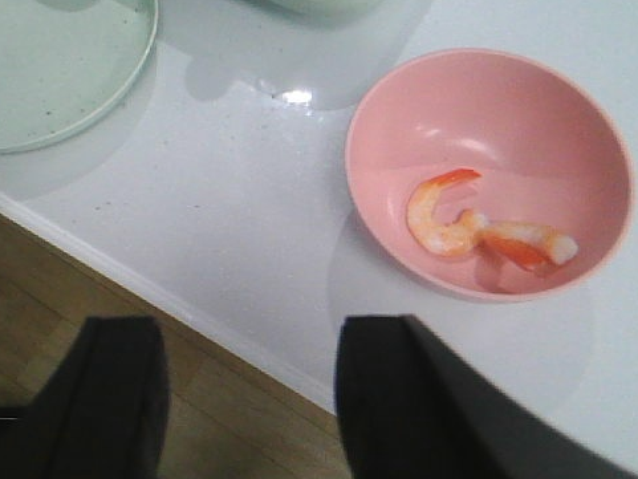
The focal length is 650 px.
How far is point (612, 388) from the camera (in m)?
0.327
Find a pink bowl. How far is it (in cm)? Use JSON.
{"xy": [498, 114], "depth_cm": 36.2}
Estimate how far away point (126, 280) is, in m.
0.359
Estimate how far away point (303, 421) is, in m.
1.054
